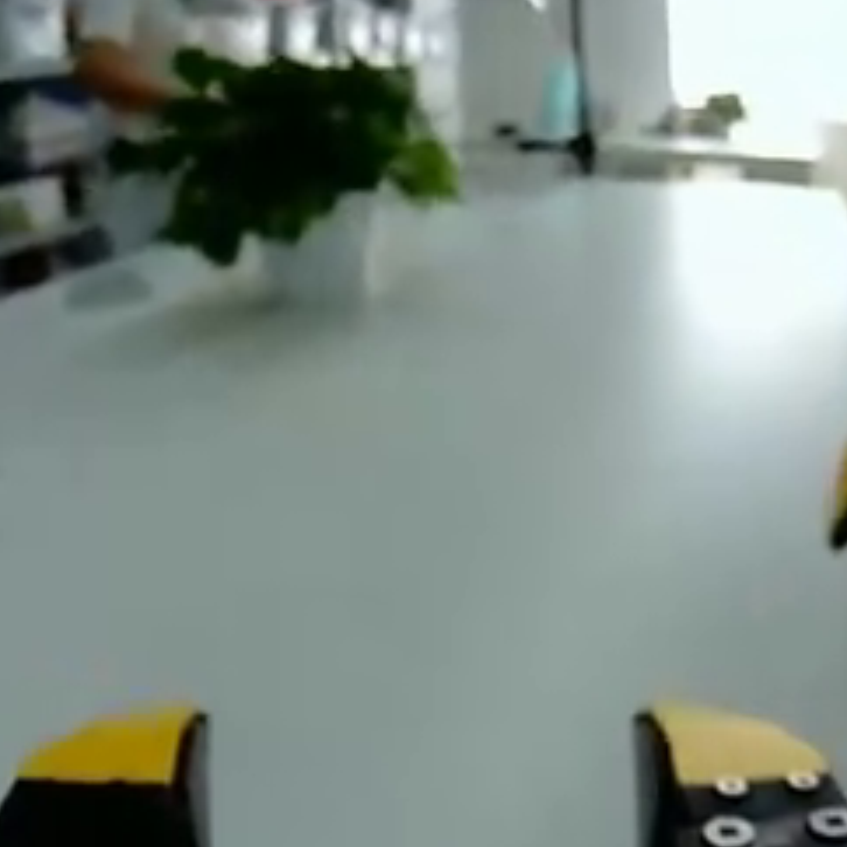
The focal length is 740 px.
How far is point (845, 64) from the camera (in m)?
4.098
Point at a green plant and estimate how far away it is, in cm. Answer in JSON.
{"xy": [267, 141], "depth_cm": 71.0}
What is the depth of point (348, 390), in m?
0.587
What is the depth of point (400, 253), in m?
1.092
